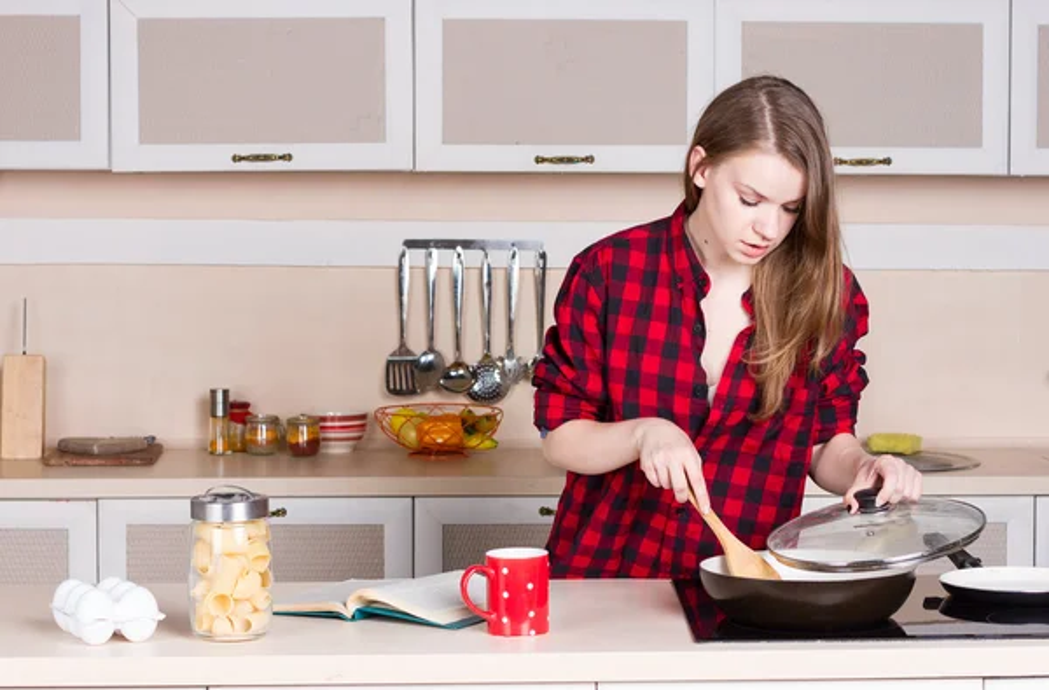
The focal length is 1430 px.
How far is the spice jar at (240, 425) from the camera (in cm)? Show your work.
Opposite edges: (241, 400), (235, 452)
True size ≈ 13.1 cm
Size in pixels = √((241 − 235)² + (452 − 400)²) = 52 px
Distance from the camera = focal length × true size / size in pixels = 1430 × 13.1 / 52 = 360.2 cm
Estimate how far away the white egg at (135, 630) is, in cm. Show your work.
Opposite edges: (117, 632), (158, 625)
True size ≈ 4.6 cm
Size in pixels = √((158 − 117)² + (632 − 625)²) = 42 px
Distance from the camera = focal length × true size / size in pixels = 1430 × 4.6 / 42 = 156.6 cm
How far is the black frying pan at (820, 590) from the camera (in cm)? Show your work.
Opposite edges: (700, 582), (904, 604)
True size ≈ 22.9 cm
Size in pixels = √((904 − 700)² + (604 − 582)²) = 205 px
Distance from the camera = focal length × true size / size in pixels = 1430 × 22.9 / 205 = 159.7 cm
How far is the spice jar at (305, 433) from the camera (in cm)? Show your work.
Opposite edges: (302, 414), (302, 457)
True size ≈ 10.3 cm
Size in pixels = 457 − 414 = 43 px
Distance from the camera = focal length × true size / size in pixels = 1430 × 10.3 / 43 = 342.5 cm
